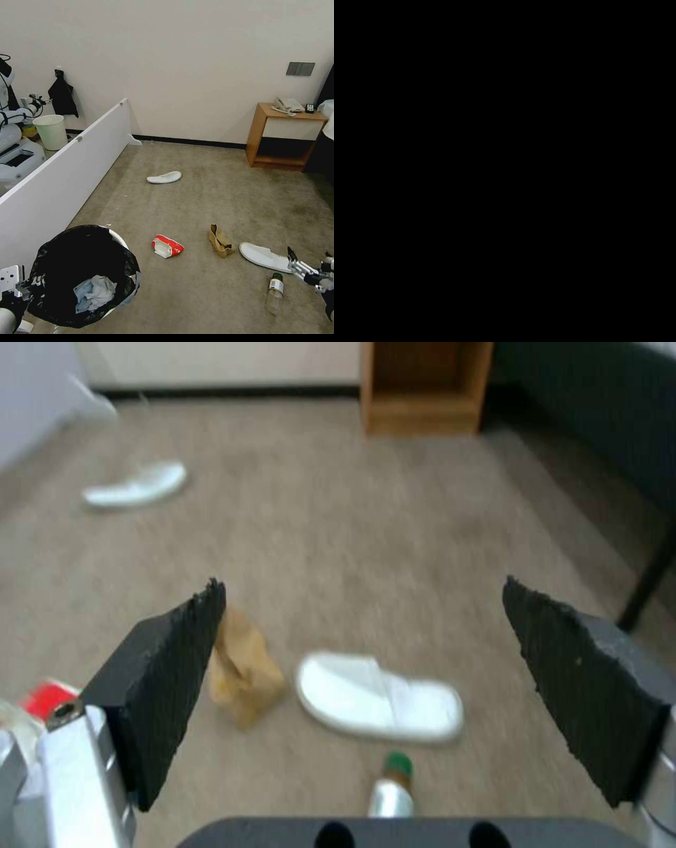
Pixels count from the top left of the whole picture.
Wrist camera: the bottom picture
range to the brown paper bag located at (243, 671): 0.566 m
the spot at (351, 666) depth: 0.579 m
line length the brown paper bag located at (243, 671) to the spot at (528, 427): 1.223 m
